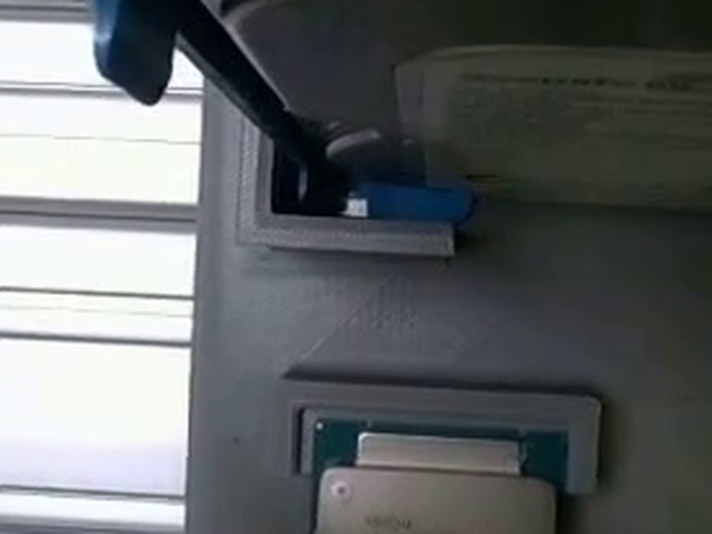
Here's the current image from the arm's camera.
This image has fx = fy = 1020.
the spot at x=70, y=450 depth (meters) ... 0.198
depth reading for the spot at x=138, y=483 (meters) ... 0.197
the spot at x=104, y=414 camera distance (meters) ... 0.197
